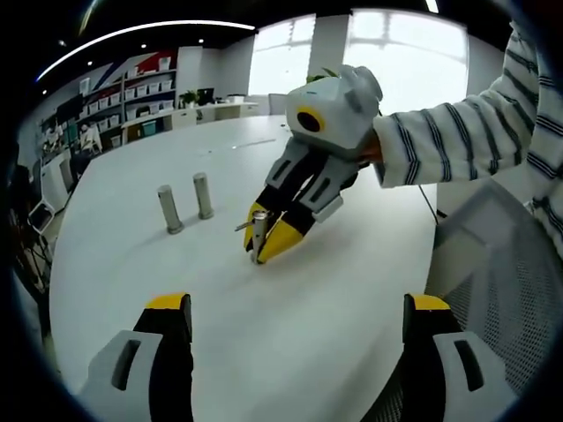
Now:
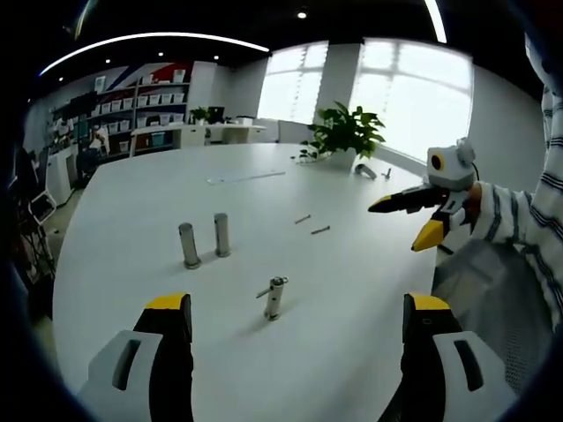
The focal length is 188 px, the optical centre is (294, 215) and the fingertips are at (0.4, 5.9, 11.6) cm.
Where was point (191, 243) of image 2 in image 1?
[172, 207]
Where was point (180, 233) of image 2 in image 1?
[159, 197]
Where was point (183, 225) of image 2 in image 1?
[161, 188]
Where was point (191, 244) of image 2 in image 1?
[172, 209]
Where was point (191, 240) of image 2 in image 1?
[171, 204]
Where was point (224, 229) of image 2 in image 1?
[204, 189]
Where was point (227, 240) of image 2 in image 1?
[208, 201]
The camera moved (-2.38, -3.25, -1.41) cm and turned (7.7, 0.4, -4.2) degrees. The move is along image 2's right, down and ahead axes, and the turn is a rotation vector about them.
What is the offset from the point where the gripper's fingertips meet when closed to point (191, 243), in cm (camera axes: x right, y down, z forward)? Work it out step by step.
Same point in image 1: (172, 207)
Lens distortion: too large to triangulate
Depth by eye ≈ 21.4 cm
Right of the camera ≈ -13.2 cm
Down from the camera ≈ 3.6 cm
From the fingertips = (right, down, depth) - fingertips = (-13.2, 3.6, 21.4) - (0.4, 5.9, 11.6) = (-13.6, -2.3, 9.8) cm
Would closing now pinch that exact spot? no
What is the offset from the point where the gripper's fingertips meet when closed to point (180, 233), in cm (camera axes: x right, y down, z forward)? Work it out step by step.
Same point in image 1: (159, 197)
Lens distortion: too large to triangulate
Depth by eye ≈ 20.1 cm
Right of the camera ≈ -14.1 cm
Down from the camera ≈ 2.3 cm
From the fingertips = (right, down, depth) - fingertips = (-14.1, 2.3, 20.1) - (0.4, 5.9, 11.6) = (-14.5, -3.6, 8.5) cm
Would closing now pinch that exact spot? no
